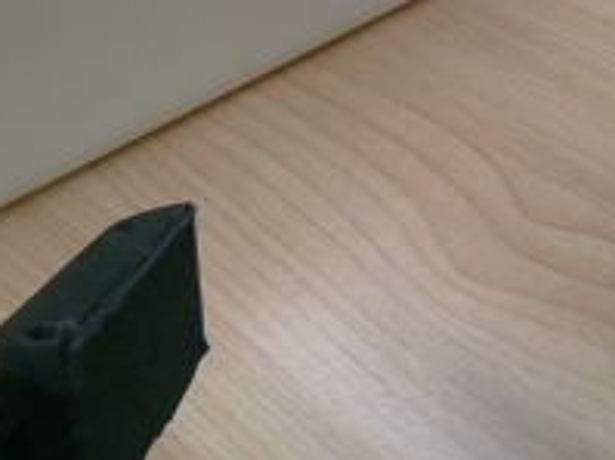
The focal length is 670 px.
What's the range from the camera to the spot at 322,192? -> Depth: 19.4 cm.
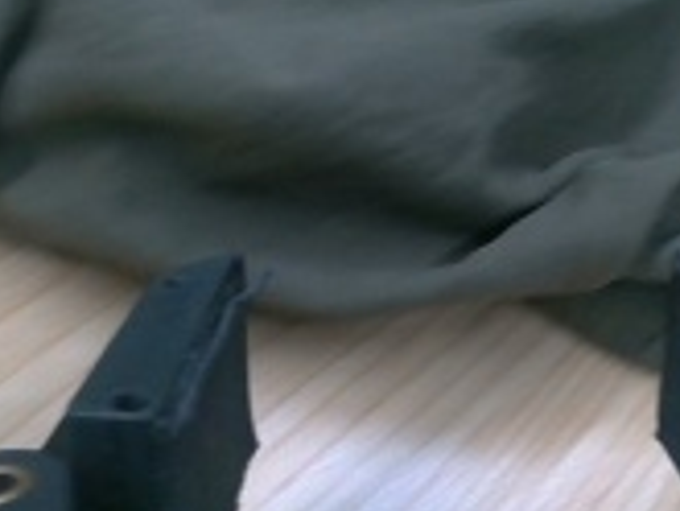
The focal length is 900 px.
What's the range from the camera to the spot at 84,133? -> Depth: 16.6 cm.
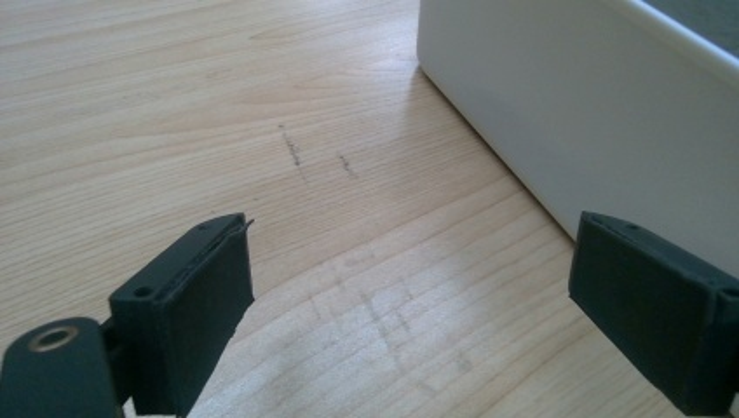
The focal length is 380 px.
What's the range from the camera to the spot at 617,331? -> Depth: 8.0 cm.
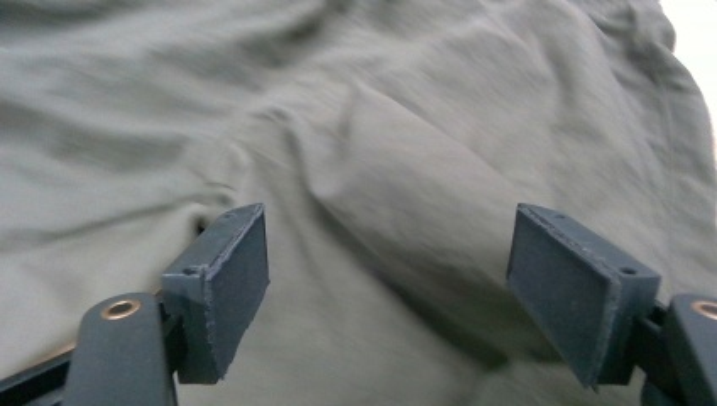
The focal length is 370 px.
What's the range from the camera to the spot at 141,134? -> Depth: 20.3 cm.
